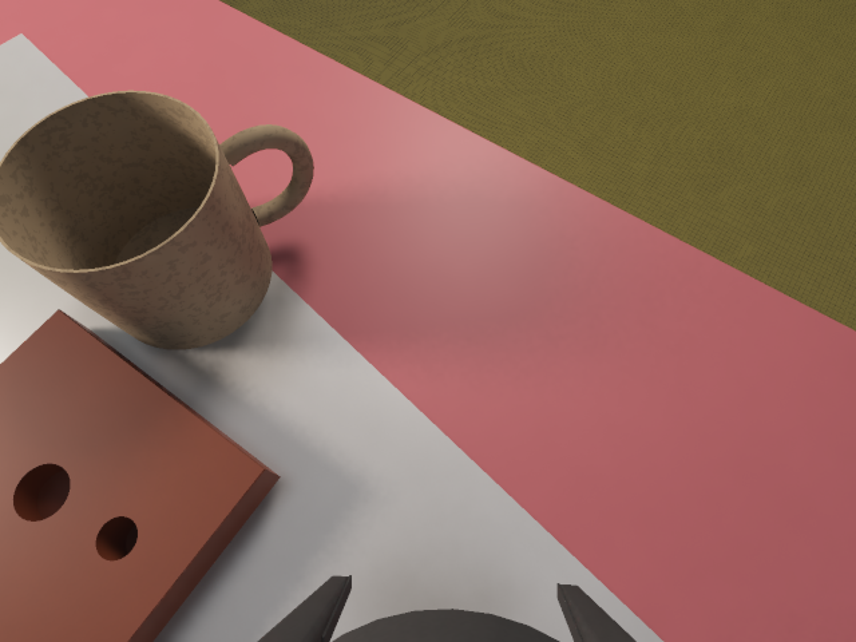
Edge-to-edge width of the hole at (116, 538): 1.6 centimetres
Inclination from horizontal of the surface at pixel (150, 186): 88 deg
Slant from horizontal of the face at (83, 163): 89 deg
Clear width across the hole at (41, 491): 2.2 centimetres
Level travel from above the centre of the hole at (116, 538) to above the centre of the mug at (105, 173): 12.7 centimetres
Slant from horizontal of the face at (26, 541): 0 deg
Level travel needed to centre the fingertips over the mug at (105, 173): 19.2 centimetres
